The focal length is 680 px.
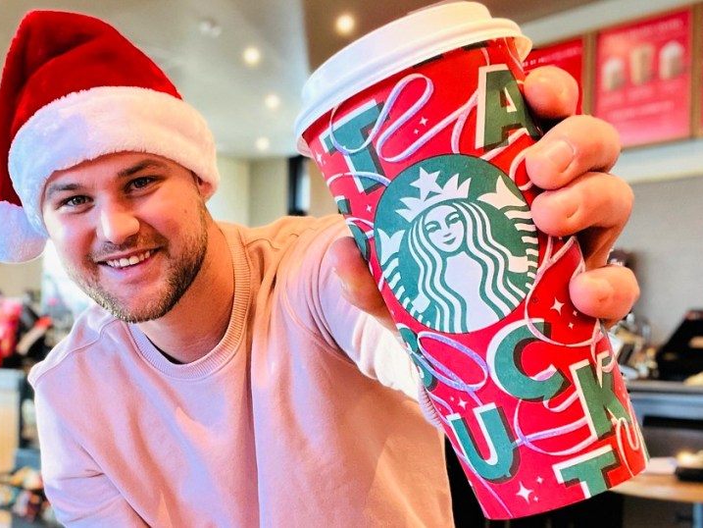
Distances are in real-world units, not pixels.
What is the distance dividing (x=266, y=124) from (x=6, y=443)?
13.4 ft

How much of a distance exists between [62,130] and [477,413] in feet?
1.90

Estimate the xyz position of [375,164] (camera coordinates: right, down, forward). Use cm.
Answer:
(2, -7, 48)

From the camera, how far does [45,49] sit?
0.84 metres

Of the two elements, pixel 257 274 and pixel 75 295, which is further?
pixel 75 295

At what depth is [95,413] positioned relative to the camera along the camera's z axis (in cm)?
88

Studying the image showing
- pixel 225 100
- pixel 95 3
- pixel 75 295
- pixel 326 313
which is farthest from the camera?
pixel 225 100

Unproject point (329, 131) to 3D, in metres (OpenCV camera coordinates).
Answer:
(-0.02, -0.10, 0.49)

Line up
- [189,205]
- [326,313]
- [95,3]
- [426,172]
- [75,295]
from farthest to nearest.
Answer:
[95,3] > [75,295] > [189,205] > [326,313] > [426,172]

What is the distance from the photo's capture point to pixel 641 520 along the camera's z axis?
8.59 ft

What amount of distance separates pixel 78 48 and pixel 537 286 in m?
0.66

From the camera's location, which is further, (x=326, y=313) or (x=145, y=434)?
(x=145, y=434)

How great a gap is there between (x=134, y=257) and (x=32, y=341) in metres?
2.84

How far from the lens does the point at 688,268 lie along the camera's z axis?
137 inches

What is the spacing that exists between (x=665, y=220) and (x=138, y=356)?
3295 millimetres

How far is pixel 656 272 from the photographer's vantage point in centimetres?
357

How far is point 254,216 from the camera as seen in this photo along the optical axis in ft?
27.4

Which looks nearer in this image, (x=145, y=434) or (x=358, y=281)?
(x=358, y=281)

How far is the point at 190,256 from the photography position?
82cm

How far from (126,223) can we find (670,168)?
3.40 meters

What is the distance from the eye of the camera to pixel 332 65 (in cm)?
47

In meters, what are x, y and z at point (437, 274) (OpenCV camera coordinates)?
(0.06, 0.01, 0.47)

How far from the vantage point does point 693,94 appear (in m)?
3.43
